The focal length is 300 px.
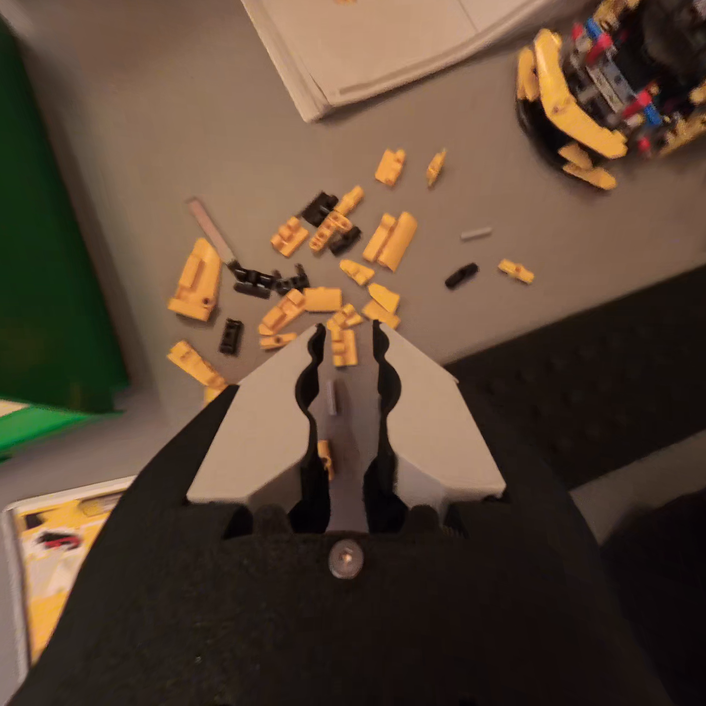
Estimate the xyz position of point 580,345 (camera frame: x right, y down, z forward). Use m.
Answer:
(0.150, -0.005, 0.196)

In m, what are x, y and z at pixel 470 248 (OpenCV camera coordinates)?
(0.086, -0.076, 0.217)

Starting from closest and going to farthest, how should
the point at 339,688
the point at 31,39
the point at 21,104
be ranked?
the point at 339,688 → the point at 21,104 → the point at 31,39

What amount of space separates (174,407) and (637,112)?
1.217 feet

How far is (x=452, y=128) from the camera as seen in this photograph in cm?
22.4

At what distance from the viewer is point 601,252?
223 mm

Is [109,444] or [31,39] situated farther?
[31,39]

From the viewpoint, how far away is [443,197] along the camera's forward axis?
8.61 inches

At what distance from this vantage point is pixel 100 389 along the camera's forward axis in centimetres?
15.5

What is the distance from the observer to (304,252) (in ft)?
0.681

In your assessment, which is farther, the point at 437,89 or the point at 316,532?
the point at 437,89

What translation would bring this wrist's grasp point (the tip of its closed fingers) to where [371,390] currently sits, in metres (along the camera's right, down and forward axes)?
(0.013, 0.040, 0.050)

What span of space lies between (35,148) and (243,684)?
283 millimetres

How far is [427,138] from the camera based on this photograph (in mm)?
222

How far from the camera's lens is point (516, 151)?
22.6 centimetres

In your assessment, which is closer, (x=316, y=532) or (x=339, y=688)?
(x=339, y=688)

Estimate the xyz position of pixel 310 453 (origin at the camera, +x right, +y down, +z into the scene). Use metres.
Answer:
(-0.010, 0.025, 0.073)

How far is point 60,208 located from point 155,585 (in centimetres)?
23.7

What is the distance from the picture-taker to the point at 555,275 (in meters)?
0.219

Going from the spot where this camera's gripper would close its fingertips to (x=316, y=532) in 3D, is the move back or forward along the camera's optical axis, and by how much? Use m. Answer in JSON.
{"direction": "forward", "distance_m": 0.036}

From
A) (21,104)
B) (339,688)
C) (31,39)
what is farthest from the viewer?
(31,39)

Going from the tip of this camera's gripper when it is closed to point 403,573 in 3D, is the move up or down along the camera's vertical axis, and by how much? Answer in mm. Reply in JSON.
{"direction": "down", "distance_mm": 50}

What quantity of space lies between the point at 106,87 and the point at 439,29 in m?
0.246

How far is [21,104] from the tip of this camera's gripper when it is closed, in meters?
0.249

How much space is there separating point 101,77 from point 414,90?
0.224 m

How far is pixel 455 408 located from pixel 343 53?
274 mm

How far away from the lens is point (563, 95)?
0.197m
